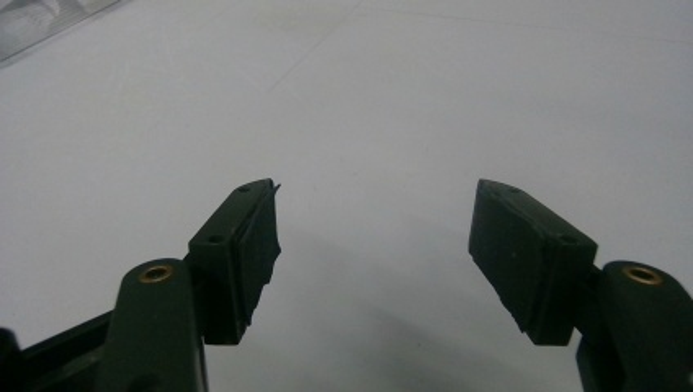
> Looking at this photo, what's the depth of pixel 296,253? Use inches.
6.8 in.
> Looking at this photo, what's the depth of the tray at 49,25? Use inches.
15.9 in.
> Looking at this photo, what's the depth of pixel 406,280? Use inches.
6.2 in.
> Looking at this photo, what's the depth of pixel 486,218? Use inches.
3.8 in.
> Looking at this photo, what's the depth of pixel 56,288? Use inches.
7.0 in.
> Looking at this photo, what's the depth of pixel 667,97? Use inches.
8.9 in.
